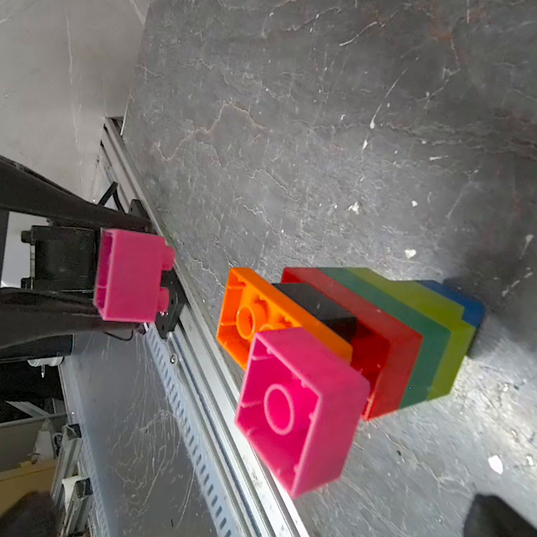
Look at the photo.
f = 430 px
Asked to hand over the left-hand one of the two as seen in the picture, which would you give, the orange brick near (258, 308) or the red block near (385, 343)? the orange brick
If you listed the objects in the order a Hebrew reader scans a line, which comes last, the orange brick near (258, 308) or the red block near (385, 343)? the orange brick
